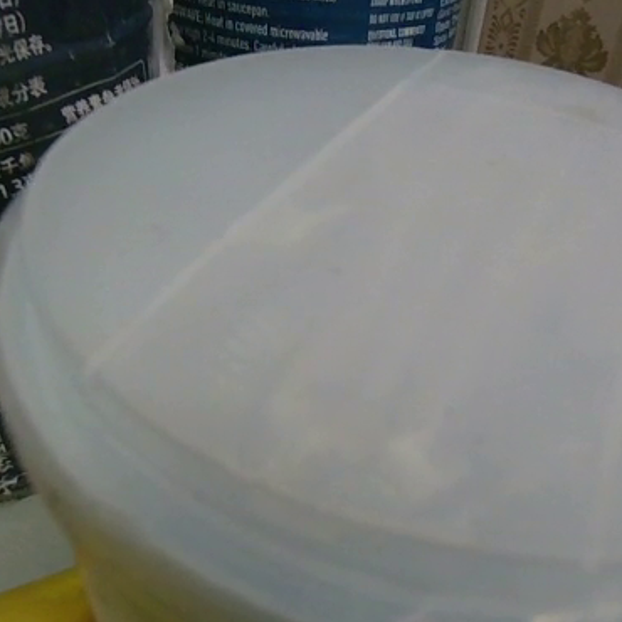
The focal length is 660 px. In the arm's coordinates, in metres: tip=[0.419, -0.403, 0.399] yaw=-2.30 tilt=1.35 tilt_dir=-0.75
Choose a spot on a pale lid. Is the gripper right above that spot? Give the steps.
Pale lid: pixel (453, 363)
Where the gripper would land: (403, 586)
Error right in the picture ≈ -0.003 m
Error up in the picture ≈ -0.018 m, ignoring height (the point only appears above the landing spot because of the viewpoint)
Picture right, in the arm's axes = (cos(yaw), sin(yaw)) = (cos(-2.30), sin(-2.30)) = (-0.666, -0.746)
Picture up, in the arm's axes = (-sin(yaw), cos(yaw)) = (0.746, -0.666)
Move = error right × picture right + error up × picture up = -0.003 × (-0.666, -0.746) + (-0.018) × (0.746, -0.666) = (-0.011, 0.014) m
New position = tip + move = (0.419, -0.403) + (-0.011, 0.014) = (0.408, -0.389) m
Distance to move = √((-0.011)² + 0.014²) = 0.018 m
Lined up (within 0.02 m)? 0.018 < 0.02, so yes
